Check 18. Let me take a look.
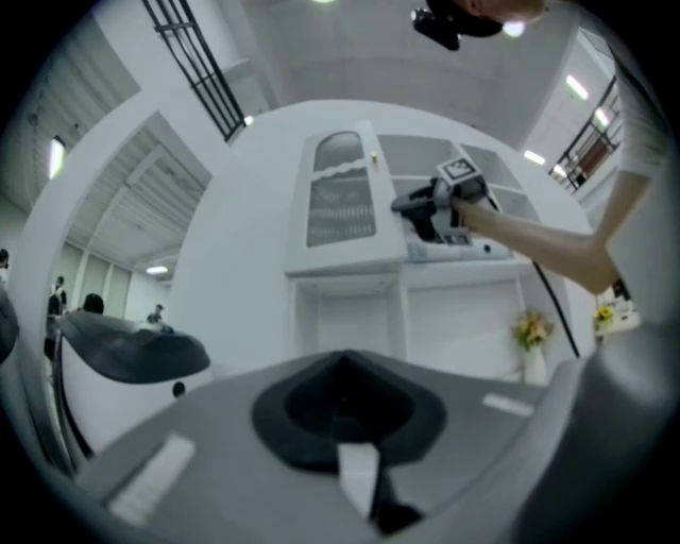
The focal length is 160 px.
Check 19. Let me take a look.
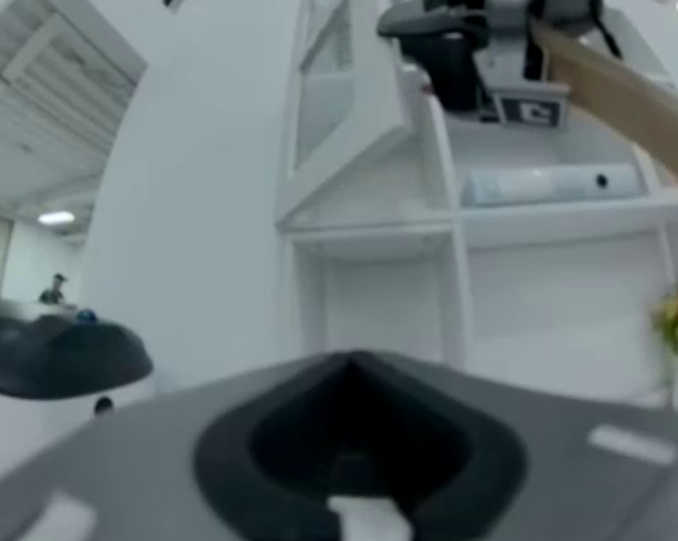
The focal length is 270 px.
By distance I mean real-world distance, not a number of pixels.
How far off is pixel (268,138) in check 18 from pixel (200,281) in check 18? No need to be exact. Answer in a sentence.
In the real scene, pixel (200,281) in check 18 and pixel (268,138) in check 18 are separated by 139 cm, point to point.
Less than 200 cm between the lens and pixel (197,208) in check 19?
Yes
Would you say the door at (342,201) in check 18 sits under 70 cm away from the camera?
Yes
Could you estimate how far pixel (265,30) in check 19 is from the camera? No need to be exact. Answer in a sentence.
Seen from the camera, pixel (265,30) in check 19 lies at a depth of 89 cm.
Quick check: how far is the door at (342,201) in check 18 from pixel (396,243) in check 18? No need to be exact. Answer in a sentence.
The vector from the door at (342,201) in check 18 to pixel (396,243) in check 18 has a length of 22 cm.
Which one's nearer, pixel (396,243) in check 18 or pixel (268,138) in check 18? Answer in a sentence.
In the depth comparison of pixel (396,243) in check 18 and pixel (268,138) in check 18, the closer one is pixel (396,243) in check 18.
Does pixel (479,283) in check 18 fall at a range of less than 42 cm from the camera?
No
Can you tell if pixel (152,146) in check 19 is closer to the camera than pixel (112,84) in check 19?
Yes
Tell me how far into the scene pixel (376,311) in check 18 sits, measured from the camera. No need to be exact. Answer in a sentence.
From the lens, pixel (376,311) in check 18 is about 57 cm away.
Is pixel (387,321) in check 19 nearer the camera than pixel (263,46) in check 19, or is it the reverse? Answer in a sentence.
Looking at pixel (387,321) in check 19 and pixel (263,46) in check 19, the camera sits closer to pixel (387,321) in check 19.
